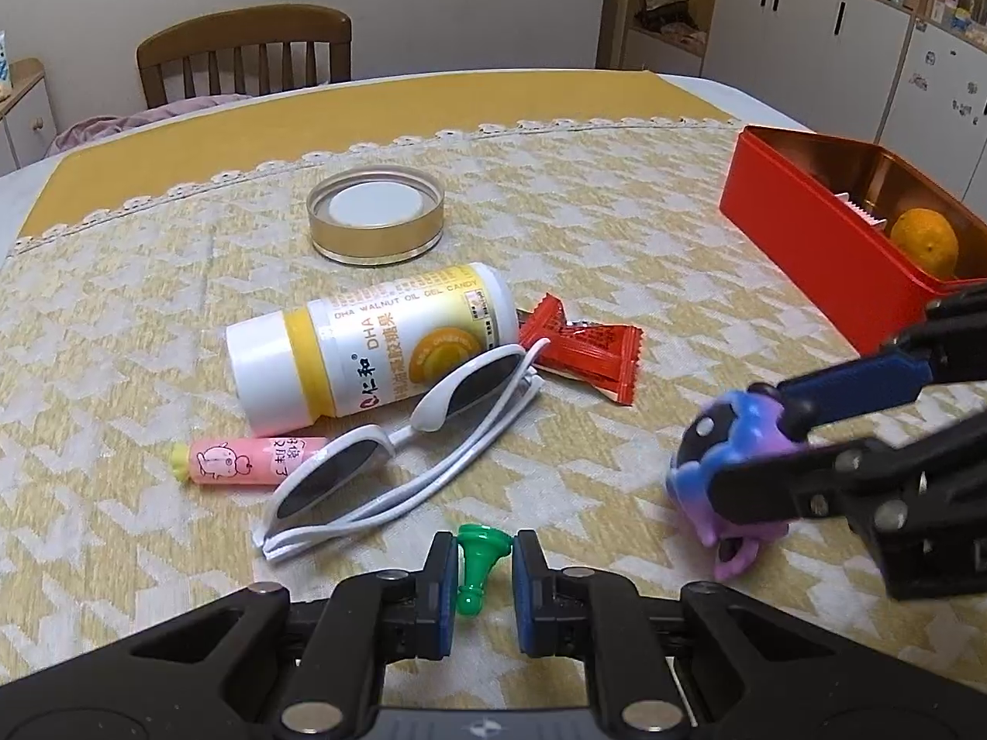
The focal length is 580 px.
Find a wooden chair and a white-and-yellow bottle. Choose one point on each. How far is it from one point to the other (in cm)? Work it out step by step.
Wooden chair: pixel (245, 55), depth ≈ 91.2 cm
White-and-yellow bottle: pixel (373, 349), depth ≈ 19.9 cm
Offset across the image ≈ 79.1 cm
Depth offset = 91.2 − 19.9 = 71.3 cm
Distance = √(offset across the image² + depth offset²) = √(79.1² + 71.3²) = 106.5 cm
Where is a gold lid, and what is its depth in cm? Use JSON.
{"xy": [377, 214], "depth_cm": 29.5}
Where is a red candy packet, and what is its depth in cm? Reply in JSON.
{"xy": [590, 357], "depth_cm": 23.2}
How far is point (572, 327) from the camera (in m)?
0.239
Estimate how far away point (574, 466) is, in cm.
21.4
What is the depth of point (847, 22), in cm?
149.4
